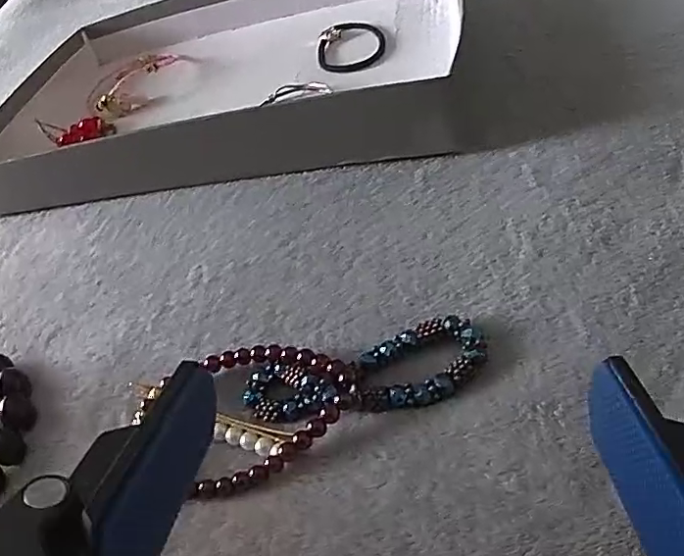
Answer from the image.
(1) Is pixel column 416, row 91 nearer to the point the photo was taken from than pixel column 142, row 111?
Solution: yep
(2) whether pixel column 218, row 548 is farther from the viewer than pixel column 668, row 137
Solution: nope
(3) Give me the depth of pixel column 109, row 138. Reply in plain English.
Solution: Pixel column 109, row 138 appears at a camera distance of 25.9 cm.
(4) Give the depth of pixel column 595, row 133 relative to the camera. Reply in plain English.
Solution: Relative to the camera, pixel column 595, row 133 sits at a depth of 23.2 cm.
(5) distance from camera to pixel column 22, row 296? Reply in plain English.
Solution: The depth of pixel column 22, row 296 is 25.9 cm.
